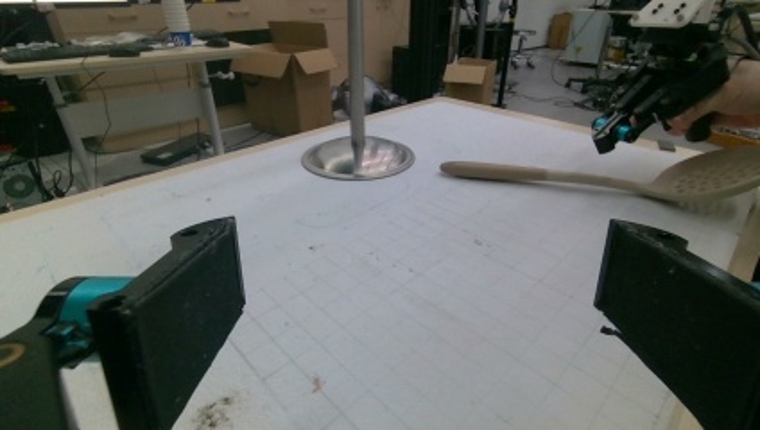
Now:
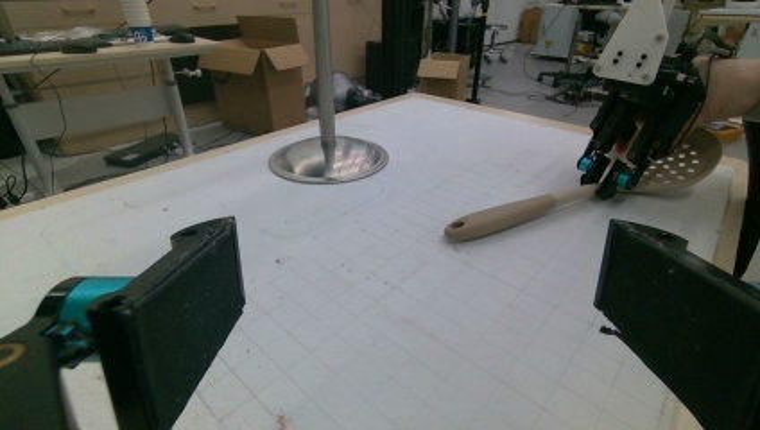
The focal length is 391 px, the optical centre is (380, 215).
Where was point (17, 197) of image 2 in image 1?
[62, 191]
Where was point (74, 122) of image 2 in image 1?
[115, 121]
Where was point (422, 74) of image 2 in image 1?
[447, 79]
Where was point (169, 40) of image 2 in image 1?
[205, 44]
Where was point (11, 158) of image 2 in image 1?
[59, 154]
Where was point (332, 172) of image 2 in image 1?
[361, 170]
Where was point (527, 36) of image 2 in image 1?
[556, 42]
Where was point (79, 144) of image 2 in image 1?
[118, 142]
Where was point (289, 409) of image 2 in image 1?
[323, 373]
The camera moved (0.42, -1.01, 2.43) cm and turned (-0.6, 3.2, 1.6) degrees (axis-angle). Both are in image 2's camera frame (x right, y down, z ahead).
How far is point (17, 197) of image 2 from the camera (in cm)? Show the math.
In image 1: (62, 191)
Lens distortion: small
With the camera's turn undone = (62, 191) rotated by (0.6, -3.2, -1.6) degrees = (23, 195)
Parallax in x = 23 - 17 = 6 px, too small to triangulate
Depth ≈ 163.3 cm
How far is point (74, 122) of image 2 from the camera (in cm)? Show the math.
In image 1: (115, 121)
Lens distortion: small
With the camera's turn undone = (115, 121) rotated by (0.6, -3.2, -1.6) degrees = (78, 121)
Parallax in x = 78 - 74 = 4 px, too small to triangulate
Depth ≈ 162.2 cm
